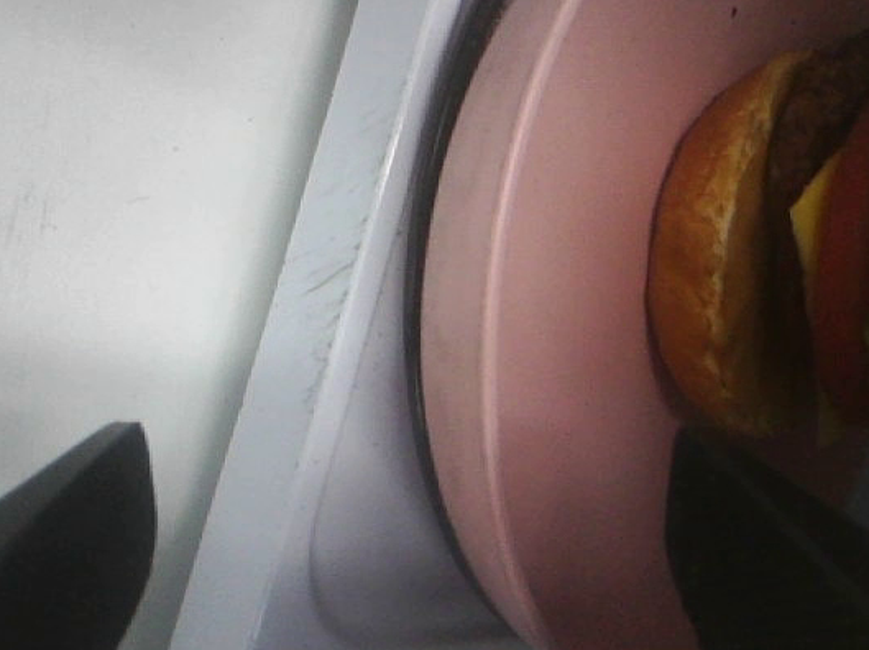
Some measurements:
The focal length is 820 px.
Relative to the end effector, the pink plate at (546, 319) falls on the right.
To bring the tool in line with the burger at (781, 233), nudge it right.
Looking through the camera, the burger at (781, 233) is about 8 inches away.
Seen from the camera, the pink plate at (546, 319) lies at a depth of 8 inches.
